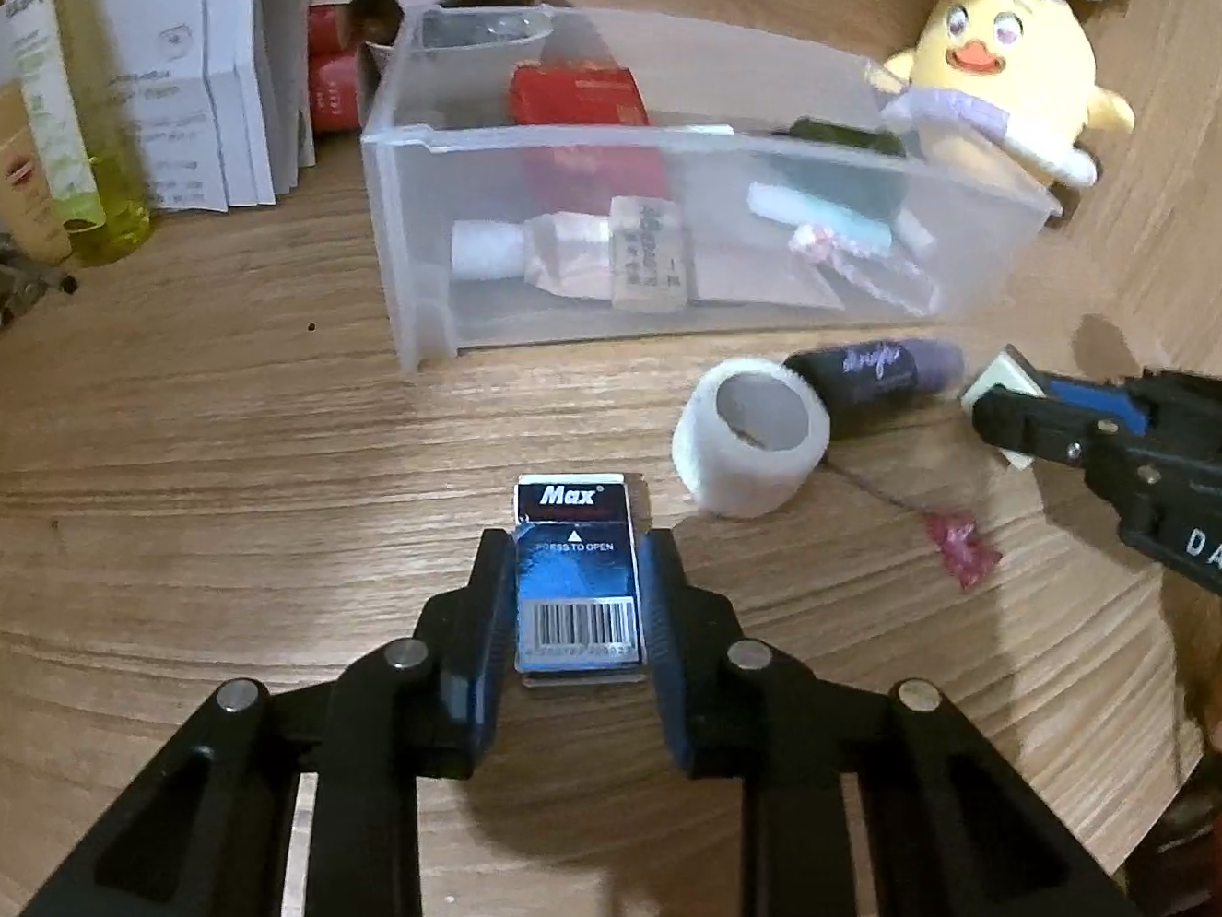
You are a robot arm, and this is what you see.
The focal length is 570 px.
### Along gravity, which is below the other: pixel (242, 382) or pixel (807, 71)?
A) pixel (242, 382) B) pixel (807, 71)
A) pixel (242, 382)

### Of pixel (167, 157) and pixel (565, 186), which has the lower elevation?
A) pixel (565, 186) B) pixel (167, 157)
B) pixel (167, 157)

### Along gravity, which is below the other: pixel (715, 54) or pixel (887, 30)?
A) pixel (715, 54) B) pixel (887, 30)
A) pixel (715, 54)

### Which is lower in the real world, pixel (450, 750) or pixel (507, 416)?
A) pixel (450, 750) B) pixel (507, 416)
B) pixel (507, 416)

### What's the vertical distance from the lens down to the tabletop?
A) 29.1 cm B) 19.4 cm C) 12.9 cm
C) 12.9 cm

